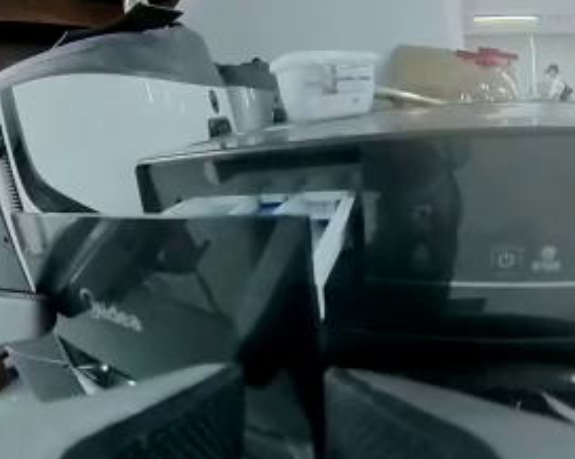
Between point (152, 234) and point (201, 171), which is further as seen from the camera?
point (201, 171)

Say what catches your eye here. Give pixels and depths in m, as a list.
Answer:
- panel (159,276): 0.114 m

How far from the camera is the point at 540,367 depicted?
163mm

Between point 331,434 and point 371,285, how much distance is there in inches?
4.77

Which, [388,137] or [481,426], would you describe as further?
[388,137]

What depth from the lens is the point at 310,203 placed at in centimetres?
23.4

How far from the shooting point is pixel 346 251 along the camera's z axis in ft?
0.677

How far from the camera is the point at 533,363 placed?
0.169 meters

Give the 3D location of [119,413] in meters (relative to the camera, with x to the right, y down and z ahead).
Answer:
(-0.038, 0.042, 0.062)

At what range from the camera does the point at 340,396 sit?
92 mm

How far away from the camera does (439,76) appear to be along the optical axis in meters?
1.188

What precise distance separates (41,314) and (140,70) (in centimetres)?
43.3

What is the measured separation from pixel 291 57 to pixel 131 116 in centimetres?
26.3

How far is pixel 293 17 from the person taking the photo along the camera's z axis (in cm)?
139.2

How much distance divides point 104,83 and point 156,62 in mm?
99

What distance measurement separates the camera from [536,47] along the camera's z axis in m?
3.454

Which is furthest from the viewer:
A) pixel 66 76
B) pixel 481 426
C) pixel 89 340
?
pixel 66 76

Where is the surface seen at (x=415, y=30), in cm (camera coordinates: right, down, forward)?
(62.7, -97.0, 132.8)
